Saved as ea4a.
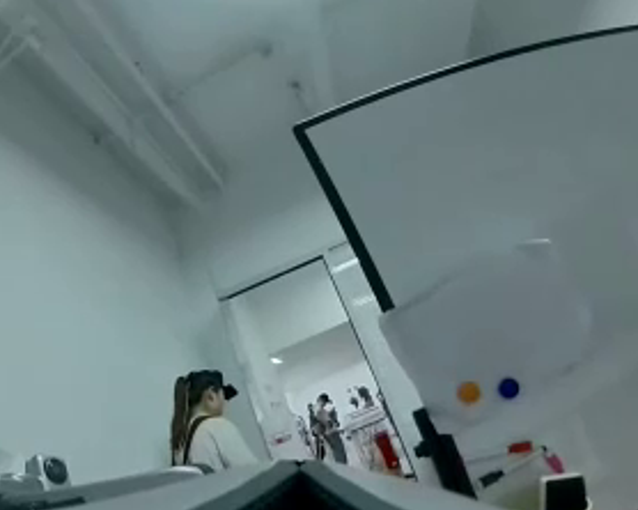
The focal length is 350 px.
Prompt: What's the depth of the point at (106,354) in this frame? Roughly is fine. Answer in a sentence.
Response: The point at (106,354) has a depth from the camera of 6 ft.

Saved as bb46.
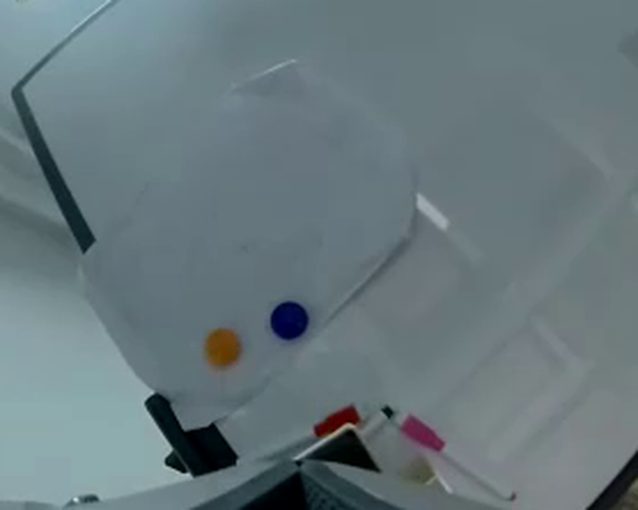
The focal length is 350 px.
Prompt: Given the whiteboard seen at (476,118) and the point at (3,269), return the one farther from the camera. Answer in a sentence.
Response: Between the whiteboard seen at (476,118) and the point at (3,269), the one lying at greater depth is the point at (3,269).

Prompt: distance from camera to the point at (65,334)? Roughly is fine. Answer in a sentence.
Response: The point at (65,334) lies at roughly 7 ft from the camera.

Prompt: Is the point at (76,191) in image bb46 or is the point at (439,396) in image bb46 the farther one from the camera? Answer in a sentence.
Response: Of the point at (76,191) in image bb46 and the point at (439,396) in image bb46, the one with the larger depth is the point at (76,191) in image bb46.

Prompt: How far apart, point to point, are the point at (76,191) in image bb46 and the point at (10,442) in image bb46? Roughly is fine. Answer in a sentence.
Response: A string stretched from the point at (76,191) in image bb46 to the point at (10,442) in image bb46 would measure 6 ft.

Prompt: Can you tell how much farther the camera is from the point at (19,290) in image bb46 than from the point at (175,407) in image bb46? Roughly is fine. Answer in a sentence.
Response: Along the optical axis, the point at (19,290) in image bb46 is offset behind the point at (175,407) in image bb46 by 5 ft.

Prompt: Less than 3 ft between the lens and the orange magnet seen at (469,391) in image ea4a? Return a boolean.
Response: true

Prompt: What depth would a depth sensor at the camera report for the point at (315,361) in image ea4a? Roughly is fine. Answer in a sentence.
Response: The photo places the point at (315,361) in image ea4a at a depth of 9 ft.

